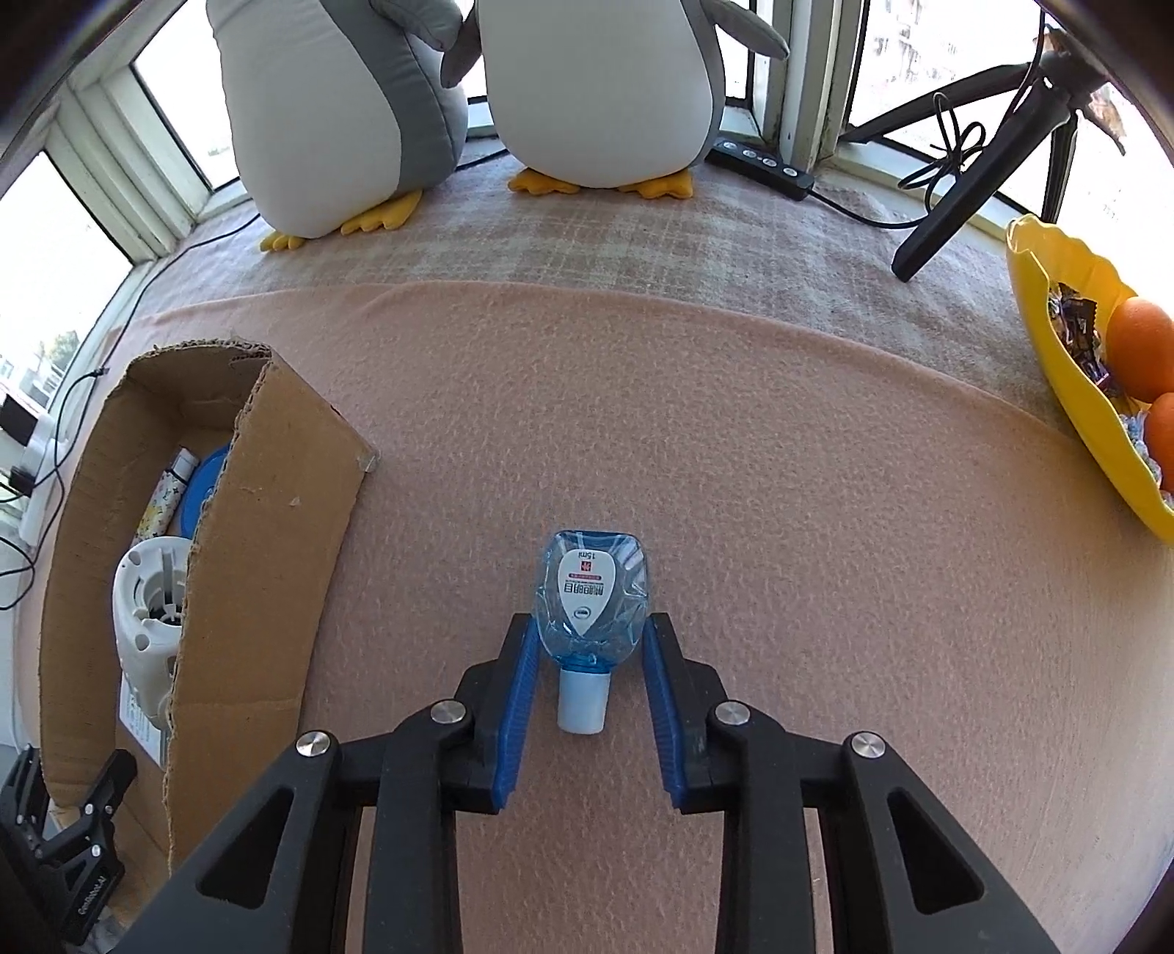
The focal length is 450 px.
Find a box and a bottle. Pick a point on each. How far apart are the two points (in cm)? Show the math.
Box: pixel (275, 518), depth ≈ 10.6 cm
Bottle: pixel (593, 577), depth ≈ 11.2 cm
Gap across the image ≈ 9.1 cm
Depth gap = 11.2 − 10.6 = 0.6 cm
Straight-line distance = √(gap across the image² + depth gap²) = √(9.1² + 0.6²) = 9.1 cm
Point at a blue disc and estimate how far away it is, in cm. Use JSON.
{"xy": [205, 475], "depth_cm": 14.0}
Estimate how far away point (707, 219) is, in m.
0.190
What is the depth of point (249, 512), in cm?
9.5
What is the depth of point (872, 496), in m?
0.133
